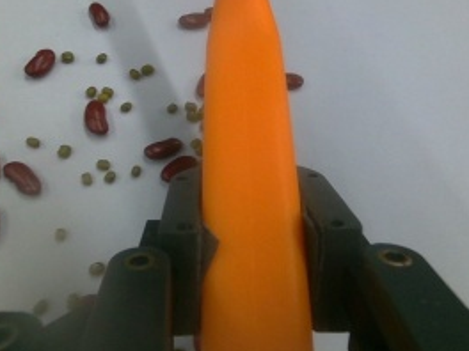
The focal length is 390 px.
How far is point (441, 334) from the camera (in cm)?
5.1
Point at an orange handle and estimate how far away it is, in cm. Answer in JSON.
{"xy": [256, 344], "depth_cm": 7.0}
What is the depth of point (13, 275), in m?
0.13
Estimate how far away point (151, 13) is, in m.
0.20
